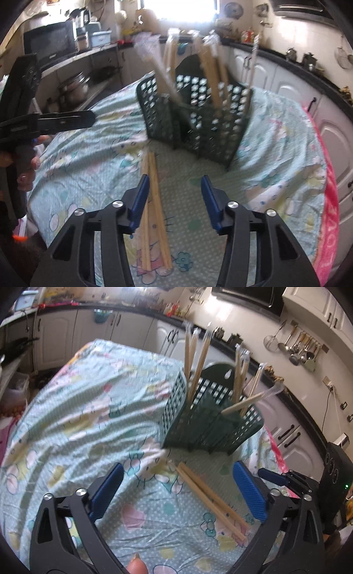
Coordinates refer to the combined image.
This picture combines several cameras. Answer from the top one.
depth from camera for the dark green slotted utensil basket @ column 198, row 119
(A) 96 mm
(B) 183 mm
B
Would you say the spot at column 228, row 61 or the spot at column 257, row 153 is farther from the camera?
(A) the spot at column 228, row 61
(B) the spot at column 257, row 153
A
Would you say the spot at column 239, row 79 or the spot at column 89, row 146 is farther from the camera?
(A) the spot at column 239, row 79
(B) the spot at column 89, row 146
A
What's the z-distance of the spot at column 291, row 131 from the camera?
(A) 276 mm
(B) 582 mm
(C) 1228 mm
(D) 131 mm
A
